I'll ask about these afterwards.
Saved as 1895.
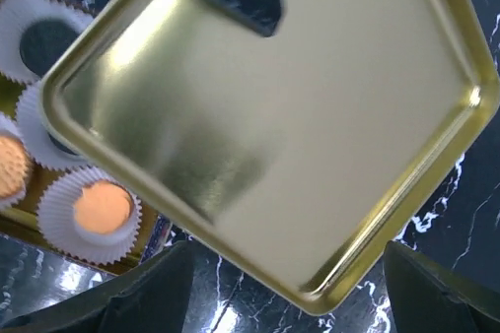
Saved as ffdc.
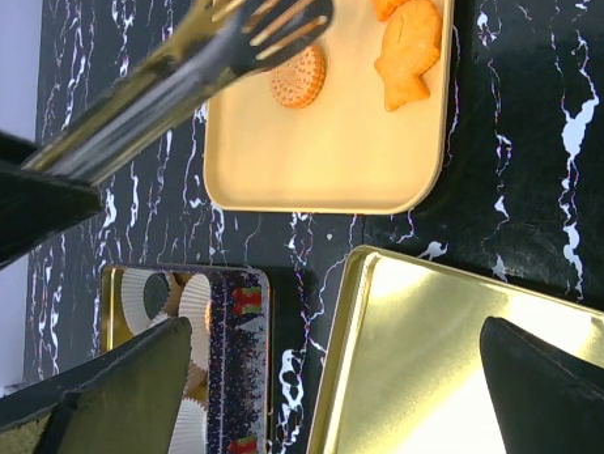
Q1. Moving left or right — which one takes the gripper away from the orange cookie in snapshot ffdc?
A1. left

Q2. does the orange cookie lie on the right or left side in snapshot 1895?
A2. left

